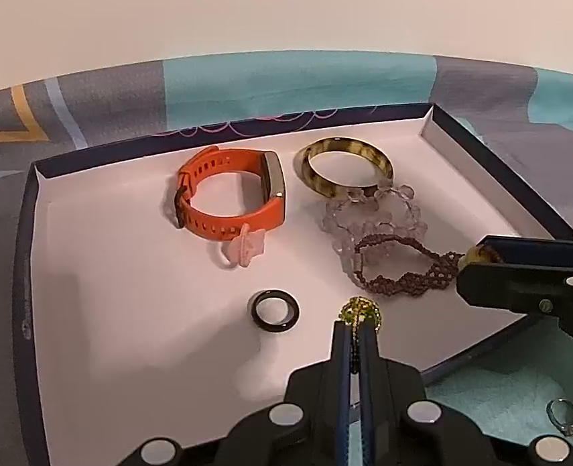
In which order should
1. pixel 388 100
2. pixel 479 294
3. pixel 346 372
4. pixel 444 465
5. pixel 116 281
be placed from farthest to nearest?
pixel 388 100
pixel 116 281
pixel 479 294
pixel 346 372
pixel 444 465

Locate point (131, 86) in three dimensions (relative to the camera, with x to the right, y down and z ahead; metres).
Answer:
(-0.119, -0.107, 0.279)

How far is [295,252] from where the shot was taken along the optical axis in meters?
0.220

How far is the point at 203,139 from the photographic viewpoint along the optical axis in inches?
9.95

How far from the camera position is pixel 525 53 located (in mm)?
403

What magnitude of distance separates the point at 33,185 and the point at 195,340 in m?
0.134

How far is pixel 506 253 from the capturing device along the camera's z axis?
6.28 inches

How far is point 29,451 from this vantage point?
0.106 m

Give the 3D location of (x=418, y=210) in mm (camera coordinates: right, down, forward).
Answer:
(81, -14, 245)

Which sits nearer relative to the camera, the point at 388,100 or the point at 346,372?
the point at 346,372

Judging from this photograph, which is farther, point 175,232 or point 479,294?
point 175,232

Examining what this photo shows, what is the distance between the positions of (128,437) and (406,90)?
358 mm

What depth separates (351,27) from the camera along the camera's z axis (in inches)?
12.83

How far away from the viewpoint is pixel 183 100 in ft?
0.986

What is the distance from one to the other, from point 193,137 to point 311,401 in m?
0.199

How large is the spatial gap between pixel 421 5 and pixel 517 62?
17.1 cm

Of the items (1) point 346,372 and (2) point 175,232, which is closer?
(1) point 346,372

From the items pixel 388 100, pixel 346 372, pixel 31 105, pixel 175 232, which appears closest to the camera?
pixel 346 372

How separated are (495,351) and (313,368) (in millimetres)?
133

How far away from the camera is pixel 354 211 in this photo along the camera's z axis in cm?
24.2

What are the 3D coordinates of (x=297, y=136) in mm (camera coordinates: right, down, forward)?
(7, -66, 277)

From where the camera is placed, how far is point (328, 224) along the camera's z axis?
235 mm

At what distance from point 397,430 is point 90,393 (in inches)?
5.36
